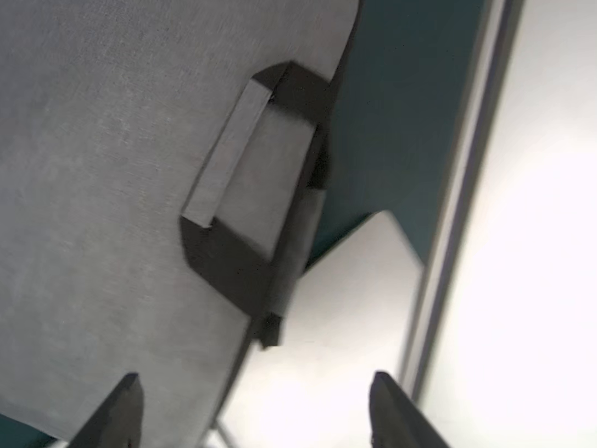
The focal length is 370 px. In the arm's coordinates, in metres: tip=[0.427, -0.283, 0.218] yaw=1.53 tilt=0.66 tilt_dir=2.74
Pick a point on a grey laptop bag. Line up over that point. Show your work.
Grey laptop bag: at (48, 157)
Spot straight below the gripper: (192, 306)
Gap right in the picture ~ -0.094 m
Gap up in the picture ~ 0.090 m
Picture right, in the arm's axes = (cos(yaw), sin(yaw)) = (cos(1.53), sin(1.53)) = (0.041, 0.999)
Picture up, in the arm's axes = (-sin(yaw), cos(yaw)) = (-0.999, 0.041)
Move = gap right * picture right + gap up * picture up = -0.094 * (0.041, 0.999) + 0.090 * (-0.999, 0.041) = (-0.094, -0.090) m
New position = tip + move = (0.427, -0.283) + (-0.094, -0.090) = (0.333, -0.373) m
Distance to move = sqrt((-0.094)**2 + (-0.090)**2) = 0.130 m
Already lined up (within 0.02 m)? 0.130 >= 0.02, so no
